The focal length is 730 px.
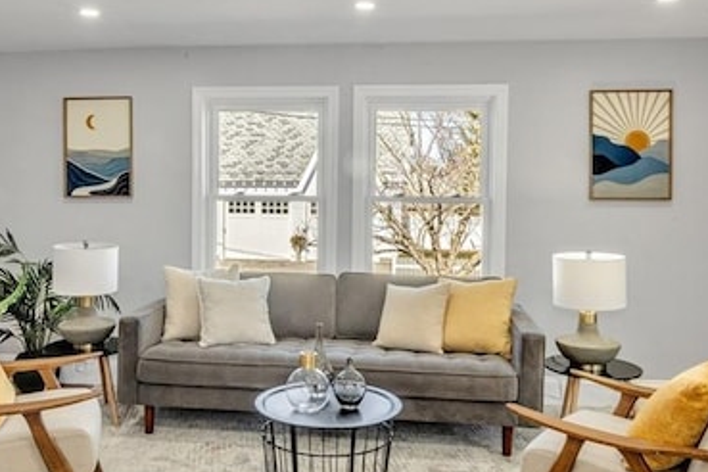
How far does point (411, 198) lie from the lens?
4990 mm

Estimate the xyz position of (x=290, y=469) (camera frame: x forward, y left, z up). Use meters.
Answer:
(3.51, 0.31, -1.11)

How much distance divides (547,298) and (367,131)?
62.4 inches

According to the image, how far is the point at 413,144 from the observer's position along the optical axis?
16.4 ft

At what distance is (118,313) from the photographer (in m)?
4.86

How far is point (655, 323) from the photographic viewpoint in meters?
4.91

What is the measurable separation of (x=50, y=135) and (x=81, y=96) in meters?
0.35

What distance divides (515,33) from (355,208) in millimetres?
1449

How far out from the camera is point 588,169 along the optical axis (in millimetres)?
4886

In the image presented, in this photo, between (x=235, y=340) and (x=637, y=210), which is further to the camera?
(x=637, y=210)

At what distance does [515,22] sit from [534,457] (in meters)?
2.56

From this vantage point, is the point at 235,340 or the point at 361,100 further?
the point at 361,100

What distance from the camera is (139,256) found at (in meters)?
4.91

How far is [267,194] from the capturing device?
196 inches

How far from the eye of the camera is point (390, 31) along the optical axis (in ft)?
14.8

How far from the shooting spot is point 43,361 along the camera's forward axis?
3197mm

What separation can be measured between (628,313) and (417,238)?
1.38 m

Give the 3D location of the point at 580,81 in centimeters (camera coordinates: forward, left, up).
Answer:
(486, -141, 98)

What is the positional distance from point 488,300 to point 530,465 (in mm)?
1509

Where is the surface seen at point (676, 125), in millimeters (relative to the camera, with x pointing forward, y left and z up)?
(4866, -1978, 688)
